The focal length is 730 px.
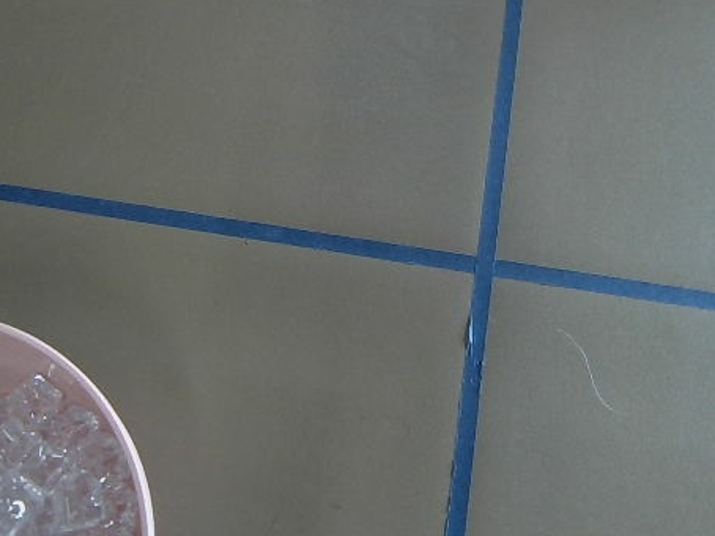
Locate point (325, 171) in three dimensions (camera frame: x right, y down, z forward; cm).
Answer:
(-1.9, -5.7, 42.3)

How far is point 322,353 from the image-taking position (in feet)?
1.315

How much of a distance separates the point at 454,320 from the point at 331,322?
68 millimetres

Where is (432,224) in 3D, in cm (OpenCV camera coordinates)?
(4.3, -2.5, 41.8)

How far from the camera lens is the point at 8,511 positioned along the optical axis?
339mm

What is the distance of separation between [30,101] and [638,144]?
36.3cm

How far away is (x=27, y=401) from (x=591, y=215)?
1.044 ft

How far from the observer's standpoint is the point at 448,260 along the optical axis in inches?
16.31

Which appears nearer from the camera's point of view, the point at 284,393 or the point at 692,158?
the point at 284,393

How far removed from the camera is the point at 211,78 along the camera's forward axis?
434 millimetres

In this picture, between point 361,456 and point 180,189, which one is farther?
point 180,189

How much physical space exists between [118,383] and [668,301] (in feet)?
1.002

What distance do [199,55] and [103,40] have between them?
61mm

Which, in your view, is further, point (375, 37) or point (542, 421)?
point (375, 37)

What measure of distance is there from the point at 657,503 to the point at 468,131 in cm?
22.5

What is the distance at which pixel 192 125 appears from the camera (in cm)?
42.7

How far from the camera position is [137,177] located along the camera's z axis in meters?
0.419

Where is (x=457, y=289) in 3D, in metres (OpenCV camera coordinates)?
(0.056, 0.012, 0.411)

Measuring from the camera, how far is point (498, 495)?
38.8 centimetres

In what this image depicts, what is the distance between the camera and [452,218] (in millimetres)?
419

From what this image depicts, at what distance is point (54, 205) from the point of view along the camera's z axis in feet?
1.356
